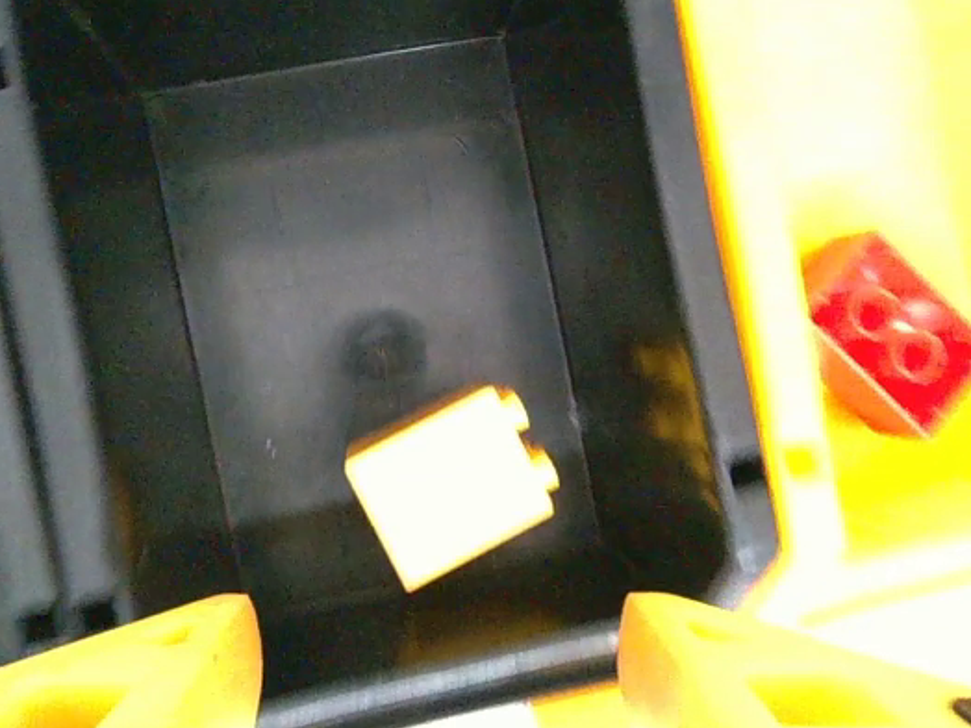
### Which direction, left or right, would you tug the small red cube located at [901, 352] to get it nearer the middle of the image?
left

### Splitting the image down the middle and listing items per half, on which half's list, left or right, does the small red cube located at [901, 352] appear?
right

